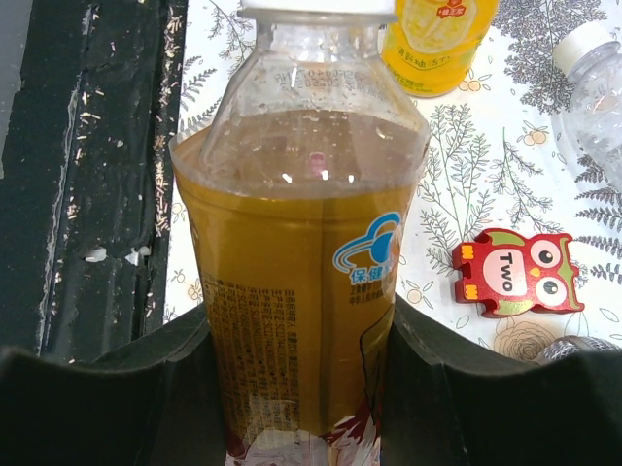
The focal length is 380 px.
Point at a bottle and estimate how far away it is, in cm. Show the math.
Pixel: (431, 48)
Opposite edges: (384, 48), (476, 48)
Size in the image = 476 - 384 = 92 px
True size ≈ 6.1 cm
Depth = focal length · true size / size in the image = 380 · 6.1 / 92 = 25.2 cm
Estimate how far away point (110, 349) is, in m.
0.257
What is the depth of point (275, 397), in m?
0.094
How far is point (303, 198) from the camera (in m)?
0.066
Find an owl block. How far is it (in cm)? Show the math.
Pixel: (515, 274)
Opposite edges: (463, 275), (576, 268)
Size in the image = √((576 - 463)² + (275 - 268)²) = 113 px
True size ≈ 6.7 cm
Depth = focal length · true size / size in the image = 380 · 6.7 / 113 = 22.5 cm
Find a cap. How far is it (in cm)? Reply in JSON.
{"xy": [588, 36], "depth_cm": 24.9}
